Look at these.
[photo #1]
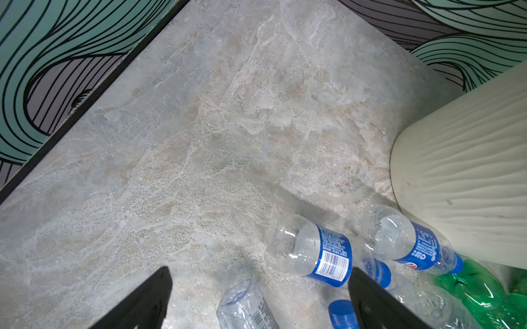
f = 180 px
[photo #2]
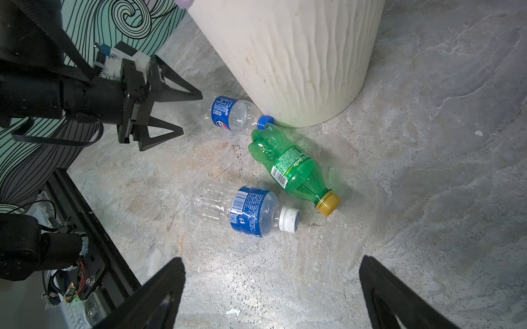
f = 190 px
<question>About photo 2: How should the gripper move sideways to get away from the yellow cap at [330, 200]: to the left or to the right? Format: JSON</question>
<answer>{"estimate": "left"}</answer>
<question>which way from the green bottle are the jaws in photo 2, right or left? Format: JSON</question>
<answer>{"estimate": "left"}</answer>
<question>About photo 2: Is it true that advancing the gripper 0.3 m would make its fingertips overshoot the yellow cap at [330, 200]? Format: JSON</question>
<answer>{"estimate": true}</answer>
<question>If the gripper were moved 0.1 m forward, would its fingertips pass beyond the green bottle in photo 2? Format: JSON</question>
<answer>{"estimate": false}</answer>
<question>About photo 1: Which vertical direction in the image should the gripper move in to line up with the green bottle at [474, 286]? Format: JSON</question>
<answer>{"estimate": "down"}</answer>
